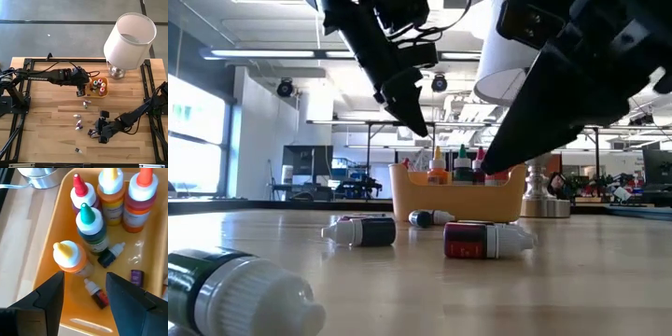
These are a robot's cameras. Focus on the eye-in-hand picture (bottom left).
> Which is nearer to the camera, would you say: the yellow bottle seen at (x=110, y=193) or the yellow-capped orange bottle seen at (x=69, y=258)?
the yellow-capped orange bottle
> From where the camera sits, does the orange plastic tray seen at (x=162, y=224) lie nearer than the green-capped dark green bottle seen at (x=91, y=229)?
no
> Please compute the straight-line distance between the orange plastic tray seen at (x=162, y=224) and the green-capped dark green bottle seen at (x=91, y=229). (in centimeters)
10.7 centimeters
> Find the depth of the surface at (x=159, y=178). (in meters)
0.192 meters
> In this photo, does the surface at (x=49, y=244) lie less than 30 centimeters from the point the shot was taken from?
yes
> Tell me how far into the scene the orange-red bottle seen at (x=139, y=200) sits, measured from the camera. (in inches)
6.8 inches
